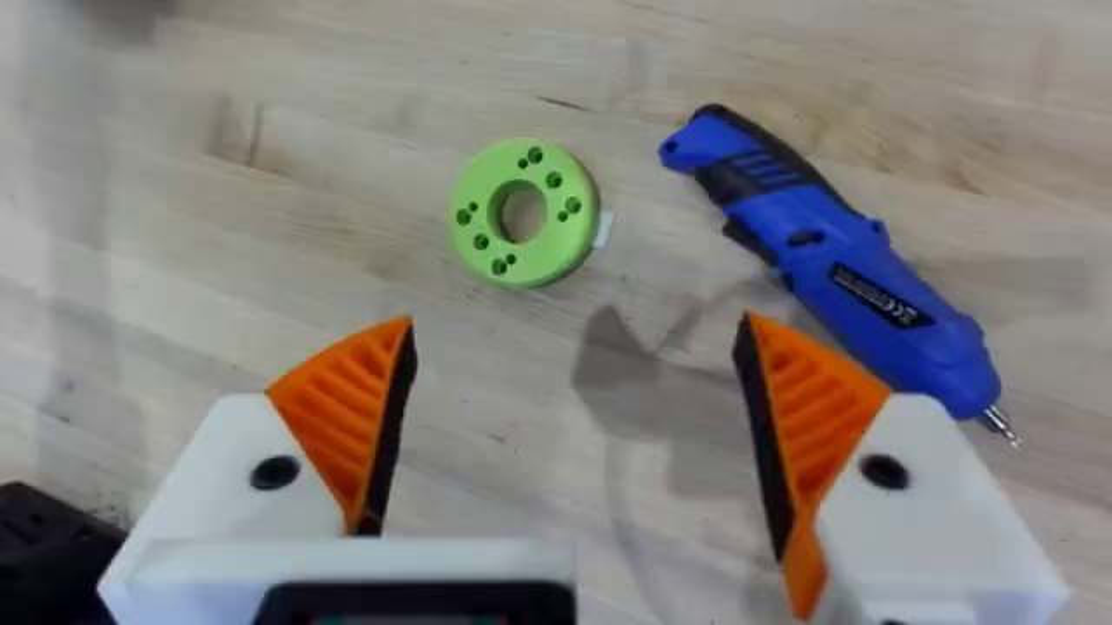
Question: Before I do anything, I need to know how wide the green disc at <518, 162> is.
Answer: approximately 9.1 cm

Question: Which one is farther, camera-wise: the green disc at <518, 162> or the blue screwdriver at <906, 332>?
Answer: the green disc

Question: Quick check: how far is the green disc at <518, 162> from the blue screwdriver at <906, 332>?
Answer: approximately 22.5 cm

